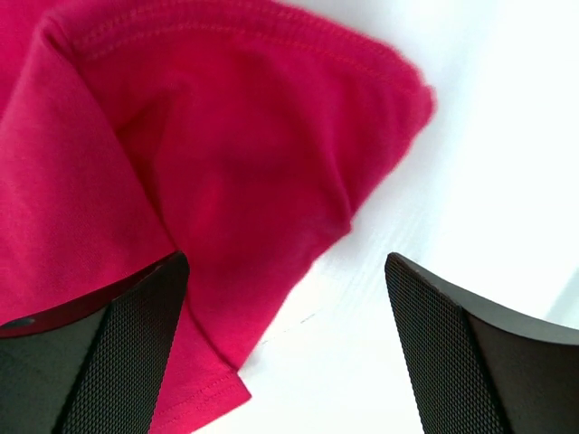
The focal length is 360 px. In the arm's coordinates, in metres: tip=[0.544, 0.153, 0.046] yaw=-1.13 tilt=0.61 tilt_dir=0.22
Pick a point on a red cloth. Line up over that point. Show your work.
Red cloth: at (223, 131)
Going straight down, the gripper lands at: (281, 250)
Gap right in the image ≈ -0.022 m
Gap up in the image ≈ 0.051 m
Image right, in the arm's axes = (cos(yaw), sin(yaw)) = (cos(-1.13), sin(-1.13)) = (0.427, -0.904)
Image up, in the arm's axes = (-sin(yaw), cos(yaw)) = (0.904, 0.427)
Move = gap right × image right + gap up × image up = -0.022 × (0.427, -0.904) + 0.051 × (0.904, 0.427) = (0.037, 0.042) m
Goal = tip + move = (0.544, 0.153) + (0.037, 0.042) = (0.581, 0.195) m
Length of the move = √(0.037² + 0.042²) = 0.056 m
Lined up already (within 0.02 m)? 0.056 ≥ 0.02, so no
